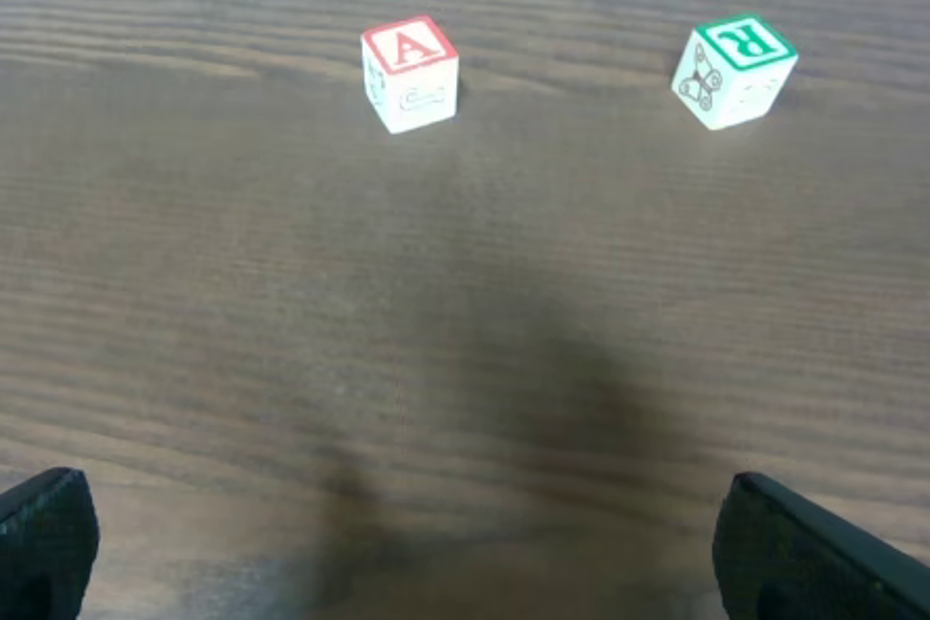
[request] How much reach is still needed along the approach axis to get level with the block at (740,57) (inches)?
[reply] 7.6in
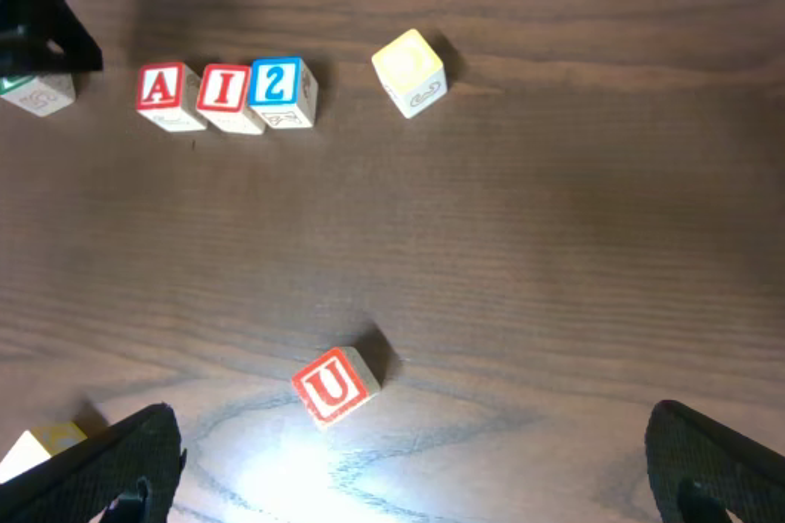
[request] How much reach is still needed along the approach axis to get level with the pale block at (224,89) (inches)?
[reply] 8.7in
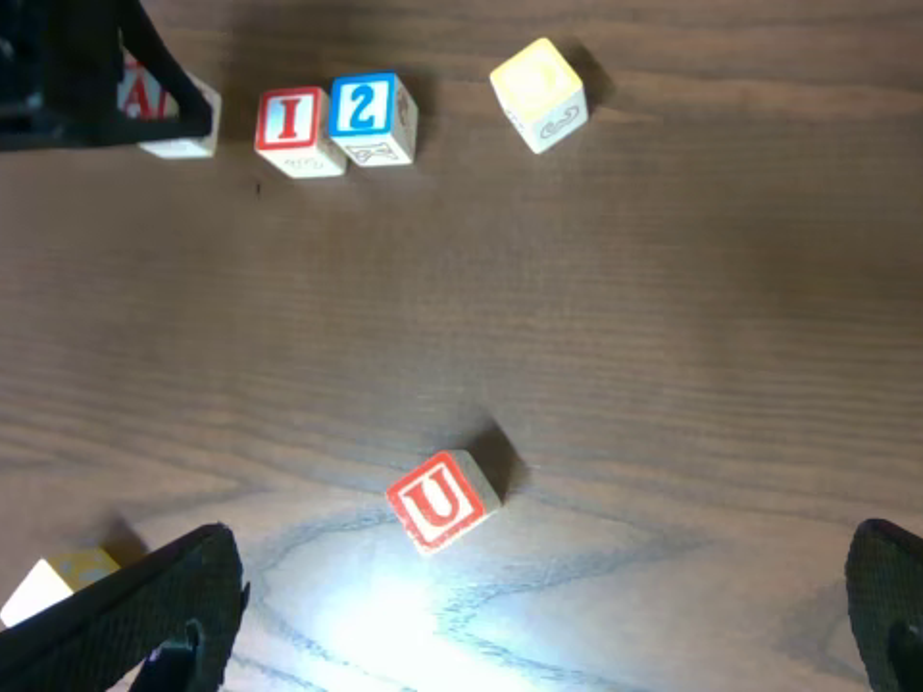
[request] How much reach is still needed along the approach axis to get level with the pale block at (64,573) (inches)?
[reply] 5.1in
